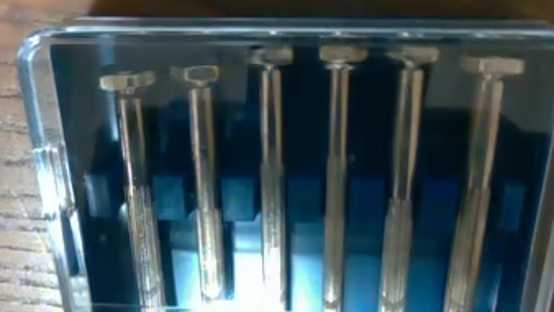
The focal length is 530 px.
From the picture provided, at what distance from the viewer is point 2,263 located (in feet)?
0.32

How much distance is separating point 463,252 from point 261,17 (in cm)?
4.3

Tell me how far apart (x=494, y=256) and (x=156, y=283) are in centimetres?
4.6

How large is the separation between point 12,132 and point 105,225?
2.9 cm

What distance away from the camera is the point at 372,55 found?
0.07 meters

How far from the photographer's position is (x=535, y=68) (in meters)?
0.06

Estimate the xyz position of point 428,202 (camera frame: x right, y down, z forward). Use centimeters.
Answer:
(2.0, 0.6, 6.9)

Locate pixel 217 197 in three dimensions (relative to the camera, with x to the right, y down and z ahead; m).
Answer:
(-0.008, 0.006, 0.071)

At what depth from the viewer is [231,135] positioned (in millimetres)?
69

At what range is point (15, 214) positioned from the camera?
0.09 m

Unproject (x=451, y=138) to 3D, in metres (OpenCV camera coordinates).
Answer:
(0.022, -0.002, 0.067)

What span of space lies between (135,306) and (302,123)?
3.5 cm

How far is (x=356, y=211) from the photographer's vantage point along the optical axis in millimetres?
70

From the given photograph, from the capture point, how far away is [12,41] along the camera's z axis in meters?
0.08

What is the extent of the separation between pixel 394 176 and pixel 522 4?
0.101 feet

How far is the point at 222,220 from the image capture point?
0.236 ft

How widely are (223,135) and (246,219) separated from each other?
0.45 inches

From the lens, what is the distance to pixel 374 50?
0.212ft
